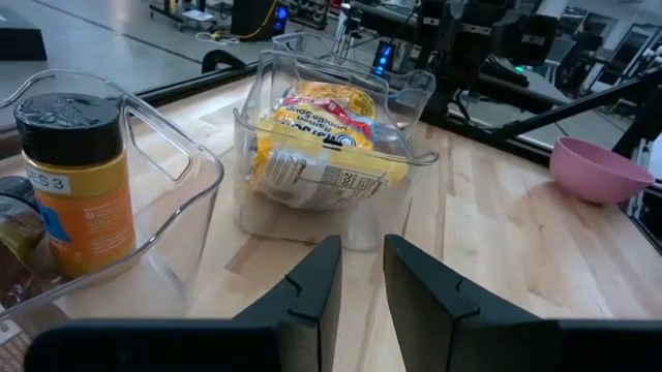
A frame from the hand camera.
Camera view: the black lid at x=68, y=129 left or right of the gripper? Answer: left
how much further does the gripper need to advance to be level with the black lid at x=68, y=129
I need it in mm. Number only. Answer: 64
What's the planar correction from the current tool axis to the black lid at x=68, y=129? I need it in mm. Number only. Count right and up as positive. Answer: [-139, 28]
